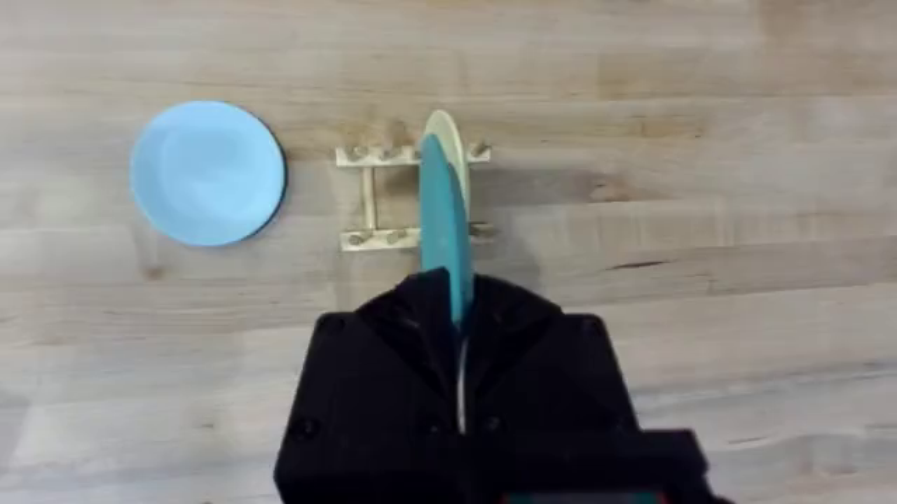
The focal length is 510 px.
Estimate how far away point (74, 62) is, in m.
0.40
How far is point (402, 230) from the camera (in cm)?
42.0
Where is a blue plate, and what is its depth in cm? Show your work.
Pixel: (206, 158)
Edges: (131, 173), (285, 173)
Size in pixels = 285 − 131 = 154 px
Actual size ≈ 11.6 cm
Distance from the camera = focal length × actual size ÷ size in pixels = 510 × 11.6 ÷ 154 = 38.4 cm
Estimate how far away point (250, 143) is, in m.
0.41
